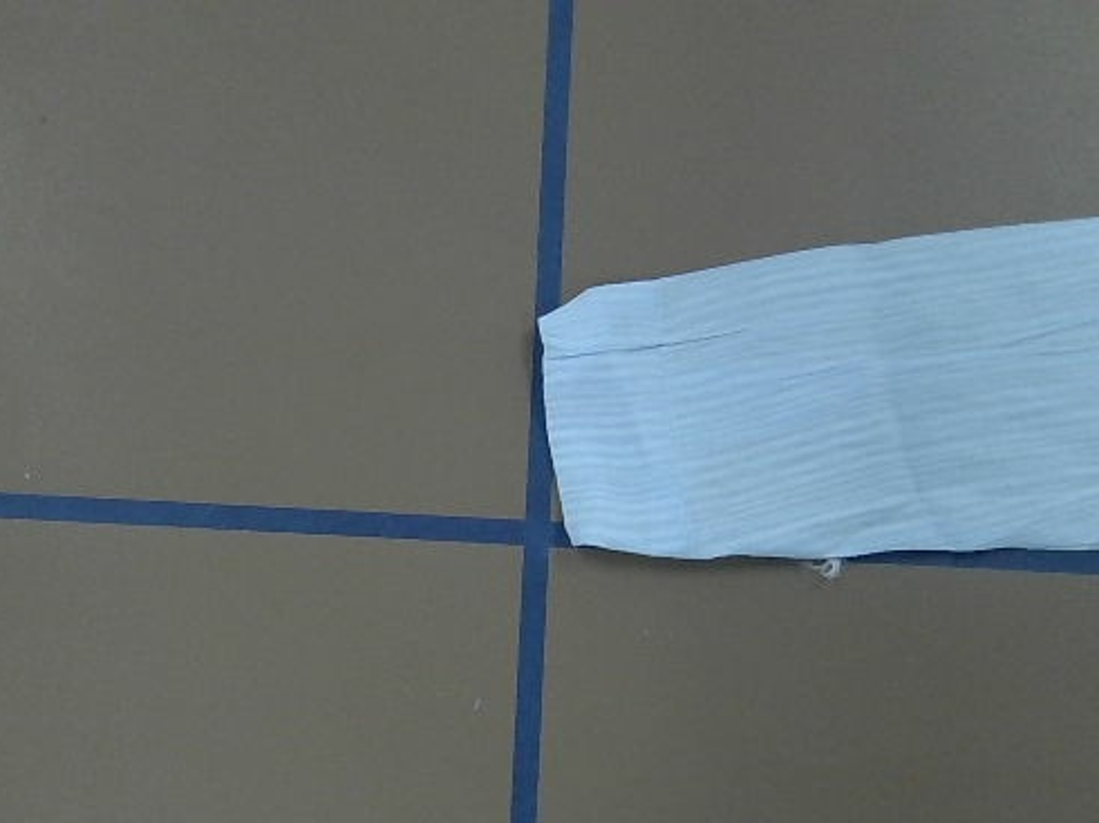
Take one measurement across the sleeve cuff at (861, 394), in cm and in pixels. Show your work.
Real size ≈ 12.1 cm
Edge pixels: (852, 246), (871, 552)
Apparent size = √((871 − 852)² + (552 − 246)²) = 307 px
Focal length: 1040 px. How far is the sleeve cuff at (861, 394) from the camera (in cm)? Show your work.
Distance from the camera = focal length × real size ÷ apparent size = 1040 × 12.1 ÷ 307 = 41.0 cm
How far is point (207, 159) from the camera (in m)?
0.419
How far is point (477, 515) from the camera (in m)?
0.404
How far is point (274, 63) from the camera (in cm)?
42.2
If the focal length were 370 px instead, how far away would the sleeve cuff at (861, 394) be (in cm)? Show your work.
Distance from the camera = focal length × real size ÷ apparent size = 370 × 12.1 ÷ 307 = 14.6 cm
